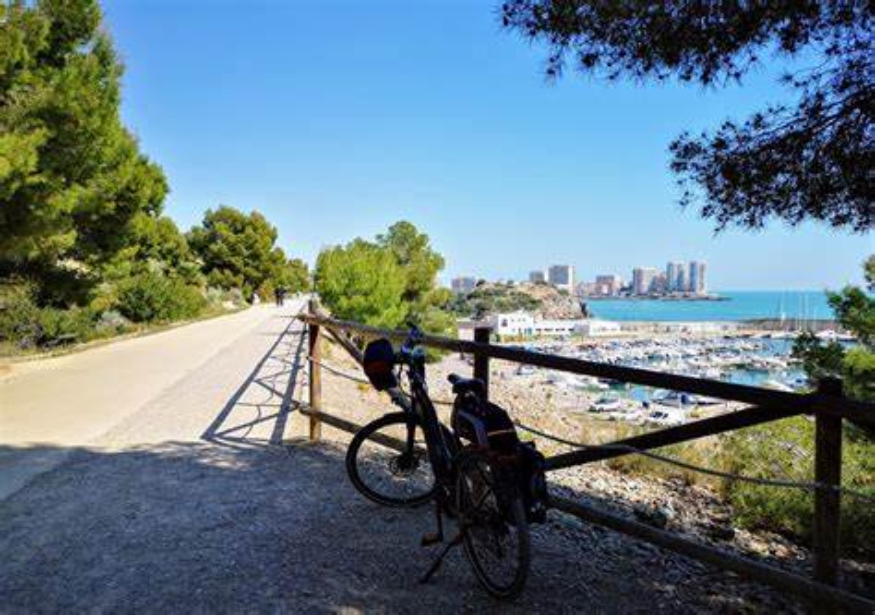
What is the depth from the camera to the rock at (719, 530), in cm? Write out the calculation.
Edge pixels: (707, 531), (735, 532)
Actual size across the line of sight ≈ 30.2 cm
Size in pixels = √((735 − 707)² + (532 − 531)²) = 28 px
Focal length ≈ 620 px
Distance from the camera = focal length × actual size / size in pixels = 620 × 30.2 / 28 = 668.7 cm
